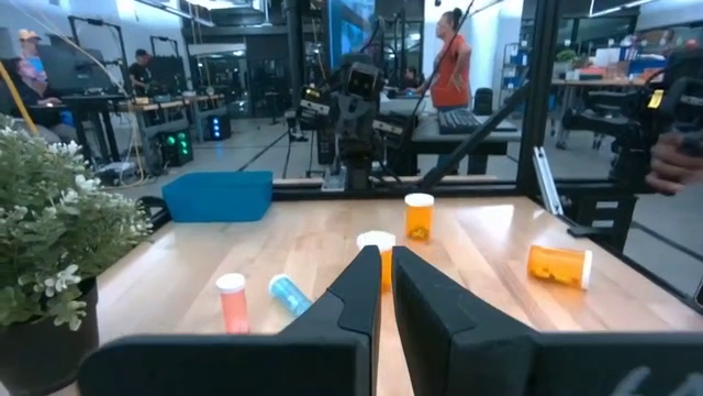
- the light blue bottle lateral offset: left 8.7 centimeters
